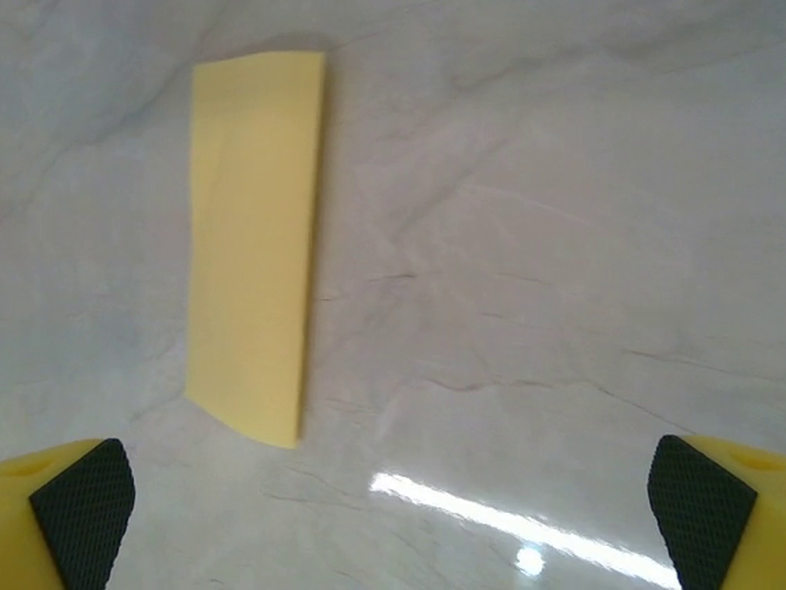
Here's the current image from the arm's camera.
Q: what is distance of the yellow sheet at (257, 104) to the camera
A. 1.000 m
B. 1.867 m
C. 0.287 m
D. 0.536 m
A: C. 0.287 m
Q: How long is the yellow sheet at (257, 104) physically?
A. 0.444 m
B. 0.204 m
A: B. 0.204 m
